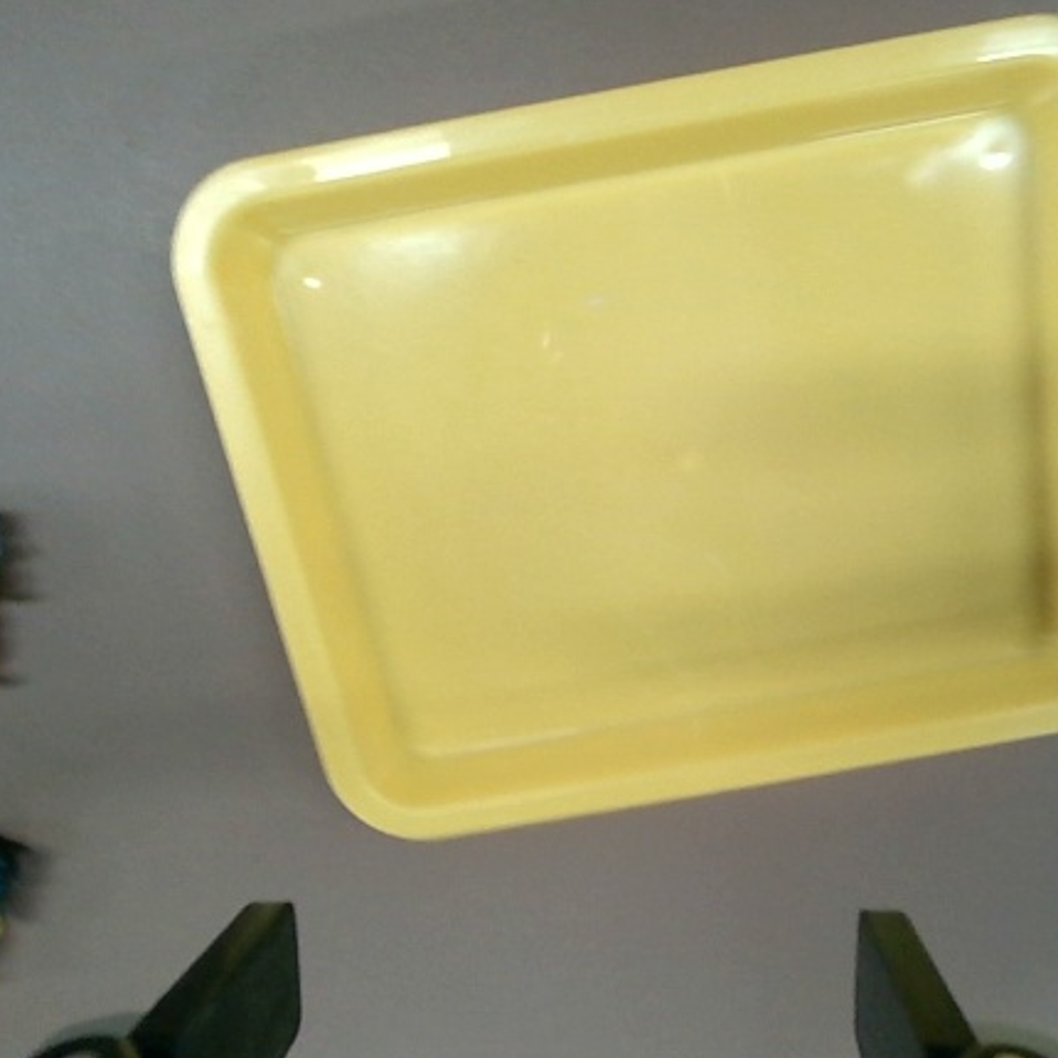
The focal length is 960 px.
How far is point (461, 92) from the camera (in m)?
0.339
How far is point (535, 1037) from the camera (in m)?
0.464
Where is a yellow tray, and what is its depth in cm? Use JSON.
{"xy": [677, 424], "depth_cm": 37.6}
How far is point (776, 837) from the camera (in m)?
0.434
